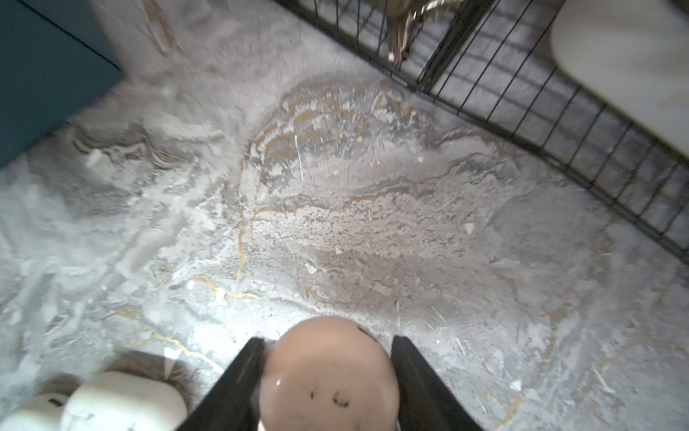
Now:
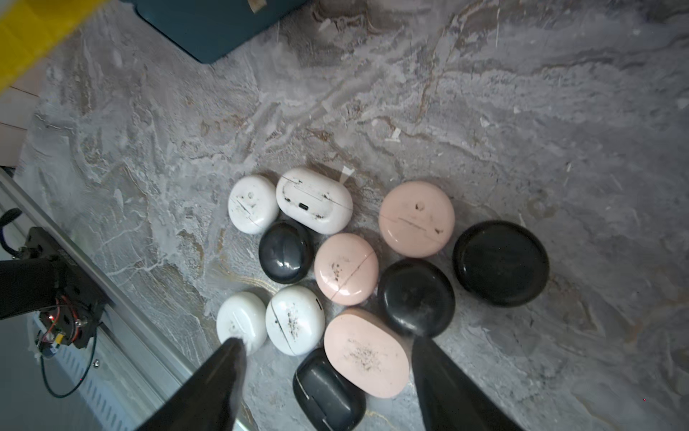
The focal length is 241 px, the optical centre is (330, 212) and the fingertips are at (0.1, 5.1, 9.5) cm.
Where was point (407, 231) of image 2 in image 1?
out of view
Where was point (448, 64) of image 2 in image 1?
[258, 203]
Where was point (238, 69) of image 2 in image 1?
out of view
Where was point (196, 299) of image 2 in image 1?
out of view
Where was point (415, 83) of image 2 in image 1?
[227, 229]
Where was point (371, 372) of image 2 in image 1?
out of view
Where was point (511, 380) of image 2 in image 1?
out of view
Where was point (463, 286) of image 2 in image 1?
out of view
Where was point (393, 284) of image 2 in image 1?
out of view
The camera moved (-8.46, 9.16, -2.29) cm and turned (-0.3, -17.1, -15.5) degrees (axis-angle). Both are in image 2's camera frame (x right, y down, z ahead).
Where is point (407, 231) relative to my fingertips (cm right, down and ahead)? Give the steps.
In image 1: out of view, so can't triangulate
Depth ≈ 16.2 cm
Right of the camera = (x - centre x) · depth / focal length = (407 - 330) · 16.2 / 241 = 5.2 cm
Down from the camera = (y - centre y) · depth / focal length = (231 - 212) · 16.2 / 241 = 1.3 cm
From the fingertips = (right, down, depth) - fingertips = (5.2, 1.3, 16.2) - (0.1, 5.1, 9.5) = (5.1, -3.8, 6.7) cm
Between the fingers? no
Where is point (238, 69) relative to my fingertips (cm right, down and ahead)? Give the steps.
In image 1: out of view, so can't triangulate
Depth ≈ 25.4 cm
Right of the camera ≈ -9.7 cm
Down from the camera ≈ -14.0 cm
From the fingertips = (right, down, depth) - fingertips = (-9.7, -14.0, 25.4) - (0.1, 5.1, 9.5) = (-9.8, -19.1, 15.9) cm
Between the fingers? no
